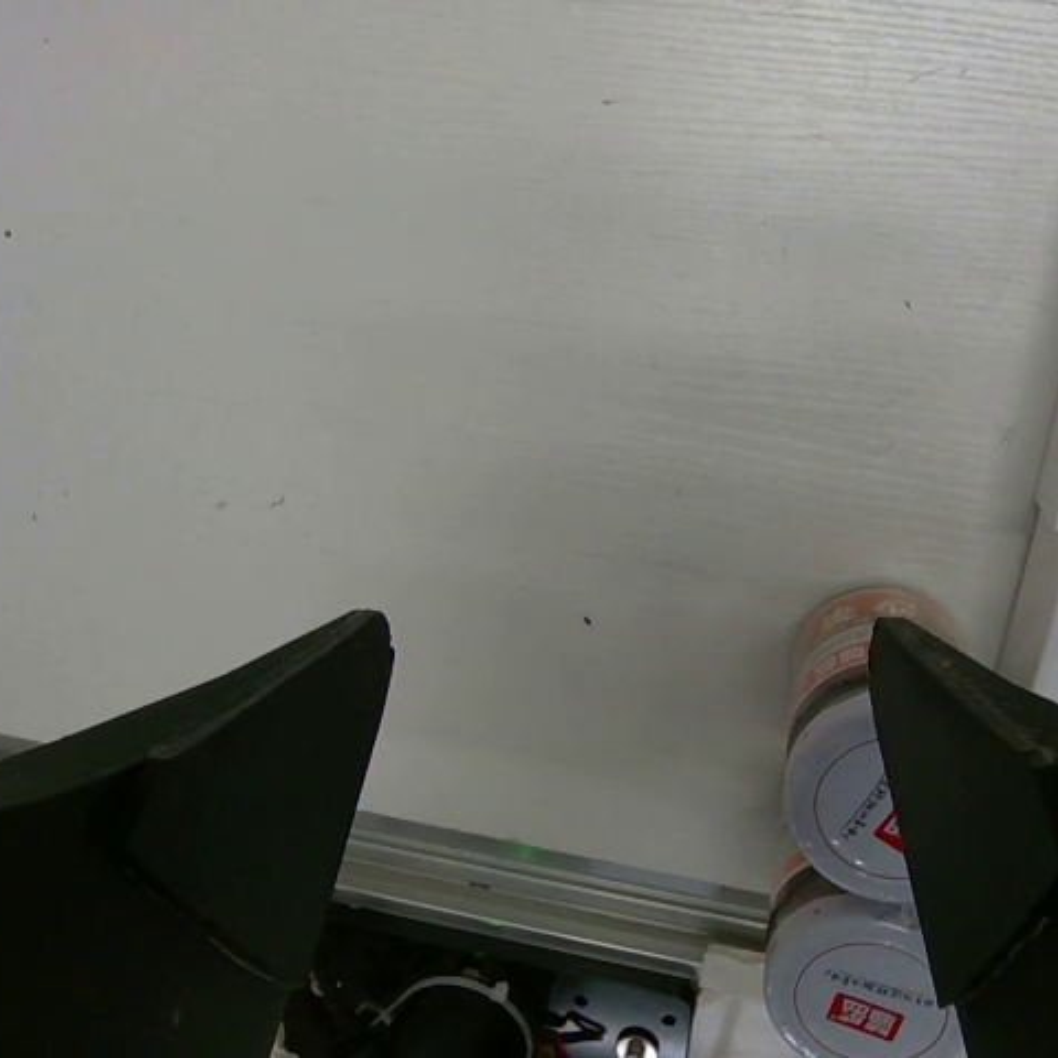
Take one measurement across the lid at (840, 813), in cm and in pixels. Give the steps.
True size: about 5.3 cm
Edges: (817, 714), (859, 894)
Size in pixels = sqrt((859 - 817)^2 + (894 - 714)^2) = 185 px
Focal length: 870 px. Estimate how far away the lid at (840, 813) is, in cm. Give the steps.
Distance from the camera = focal length * true size / size in pixels = 870 * 5.3 / 185 = 24.9 cm
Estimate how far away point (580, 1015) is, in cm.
38.8
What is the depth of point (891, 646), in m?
0.14
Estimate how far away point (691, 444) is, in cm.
30.9
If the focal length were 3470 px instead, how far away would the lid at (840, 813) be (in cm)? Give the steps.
Distance from the camera = focal length * true size / size in pixels = 3470 * 5.3 / 185 = 99.4 cm
